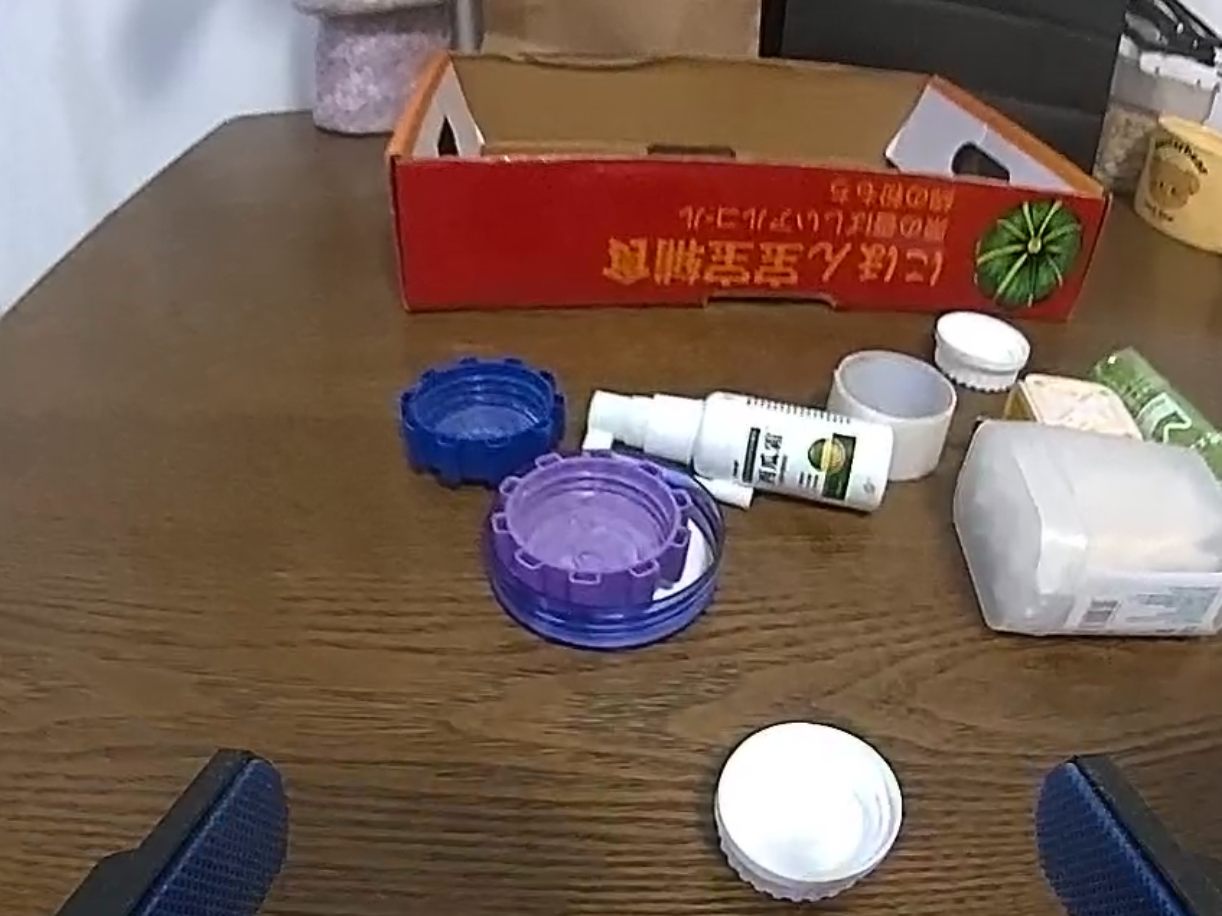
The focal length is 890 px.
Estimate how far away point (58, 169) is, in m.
0.65
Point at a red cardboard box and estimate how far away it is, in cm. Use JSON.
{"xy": [677, 178], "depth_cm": 33.8}
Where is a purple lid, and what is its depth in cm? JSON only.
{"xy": [580, 528], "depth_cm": 24.0}
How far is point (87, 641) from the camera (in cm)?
21.5
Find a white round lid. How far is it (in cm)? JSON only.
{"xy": [805, 802], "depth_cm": 18.1}
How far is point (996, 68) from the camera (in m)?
0.54
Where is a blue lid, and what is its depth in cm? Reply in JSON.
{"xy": [476, 419], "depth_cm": 28.6}
